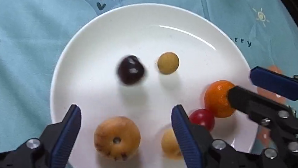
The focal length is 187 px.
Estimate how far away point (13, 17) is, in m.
0.265
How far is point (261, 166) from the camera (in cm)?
5.5
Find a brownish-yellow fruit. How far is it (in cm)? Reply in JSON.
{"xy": [117, 137], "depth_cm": 16.3}
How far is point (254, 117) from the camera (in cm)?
10.0
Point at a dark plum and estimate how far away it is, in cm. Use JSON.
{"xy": [131, 69], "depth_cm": 20.7}
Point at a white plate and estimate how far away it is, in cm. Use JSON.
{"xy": [155, 31], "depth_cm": 25.8}
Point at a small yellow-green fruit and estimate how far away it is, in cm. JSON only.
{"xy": [168, 63], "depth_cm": 22.0}
